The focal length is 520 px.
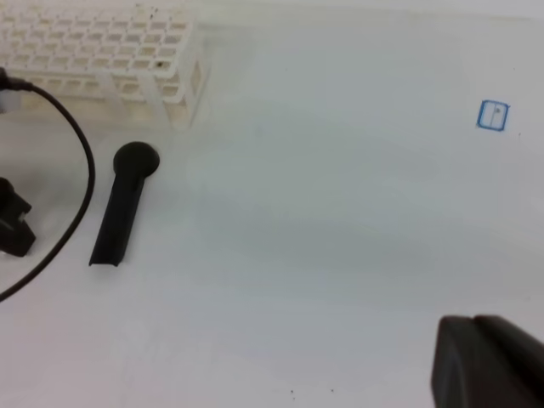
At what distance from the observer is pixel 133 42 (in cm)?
47.1

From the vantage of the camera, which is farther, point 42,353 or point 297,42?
point 297,42

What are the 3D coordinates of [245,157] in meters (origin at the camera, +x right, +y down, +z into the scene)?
(-0.016, -0.055, 0.463)

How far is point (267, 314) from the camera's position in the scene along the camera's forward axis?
0.382 metres

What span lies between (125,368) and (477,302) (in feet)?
0.843

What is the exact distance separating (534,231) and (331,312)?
17.5 cm

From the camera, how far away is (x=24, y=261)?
414 millimetres

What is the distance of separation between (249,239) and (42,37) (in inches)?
11.16

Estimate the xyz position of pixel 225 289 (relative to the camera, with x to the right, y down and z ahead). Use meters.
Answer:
(-0.029, 0.054, 0.394)

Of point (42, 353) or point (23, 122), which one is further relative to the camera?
point (23, 122)

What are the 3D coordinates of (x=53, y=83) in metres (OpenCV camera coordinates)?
(-0.196, -0.127, 0.489)

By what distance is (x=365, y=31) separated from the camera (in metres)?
0.550

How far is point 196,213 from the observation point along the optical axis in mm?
433

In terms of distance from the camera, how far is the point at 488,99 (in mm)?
486

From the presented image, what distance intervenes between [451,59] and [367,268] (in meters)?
0.254

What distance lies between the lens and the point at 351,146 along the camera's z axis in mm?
464

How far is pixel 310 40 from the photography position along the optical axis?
548 millimetres

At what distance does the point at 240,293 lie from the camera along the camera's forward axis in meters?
0.392

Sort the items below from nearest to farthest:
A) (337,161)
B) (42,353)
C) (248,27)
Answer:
(42,353) < (337,161) < (248,27)

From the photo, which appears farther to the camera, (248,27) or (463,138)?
(248,27)

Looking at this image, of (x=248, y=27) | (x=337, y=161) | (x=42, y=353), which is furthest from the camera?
(x=248, y=27)

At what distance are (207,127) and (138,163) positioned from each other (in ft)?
0.246

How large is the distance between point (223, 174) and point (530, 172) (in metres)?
0.260
